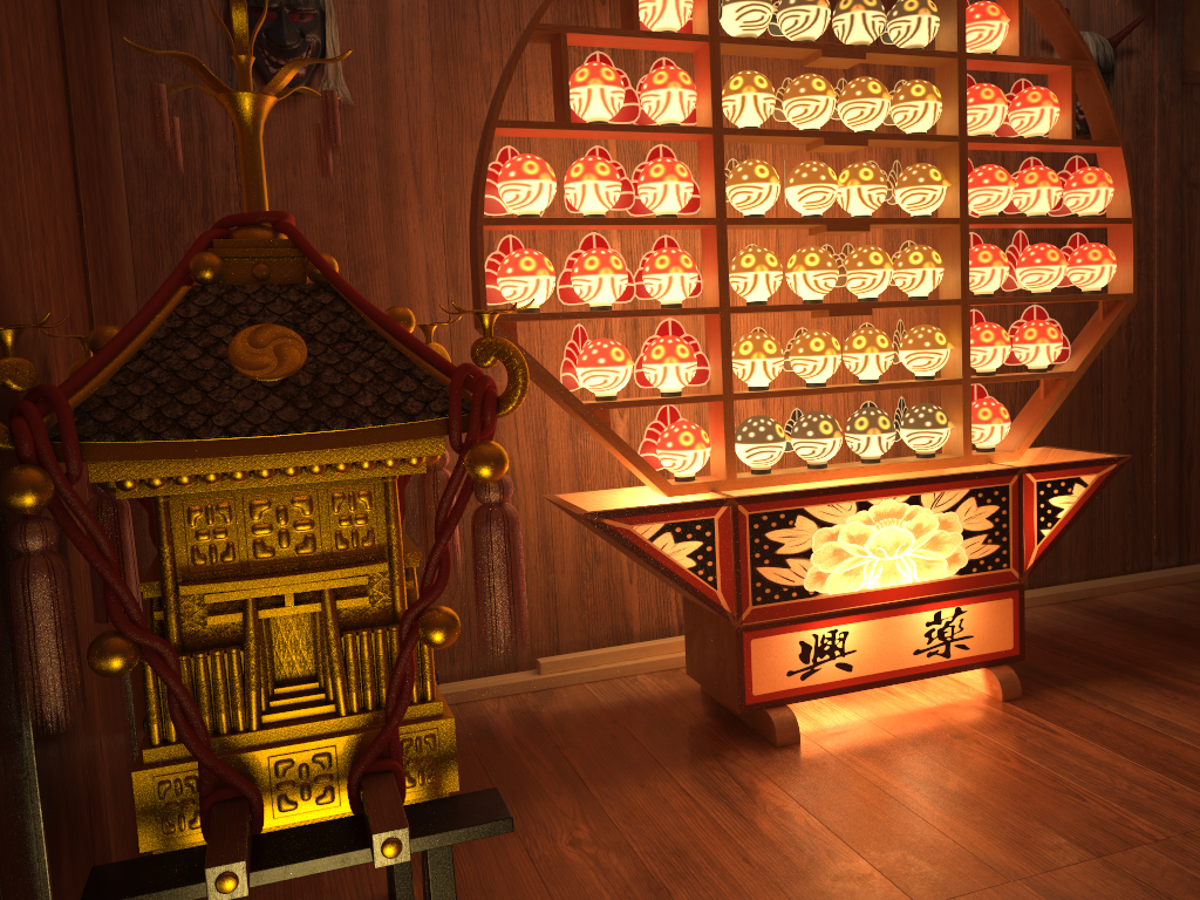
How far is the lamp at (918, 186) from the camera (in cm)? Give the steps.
Endpoints: (895, 185), (950, 185)
Actual size: about 15.2 cm
Apparent size = 950 - 895 = 55 px
Focal length: about 1040 px
Depth = focal length * actual size / apparent size = 1040 * 15.2 / 55 = 287.4 cm
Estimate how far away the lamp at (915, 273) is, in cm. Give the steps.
Endpoints: (911, 240), (911, 299)
Actual size: about 16.3 cm
Apparent size = 299 - 240 = 59 px
Depth = focal length * actual size / apparent size = 1040 * 16.3 / 59 = 287.3 cm
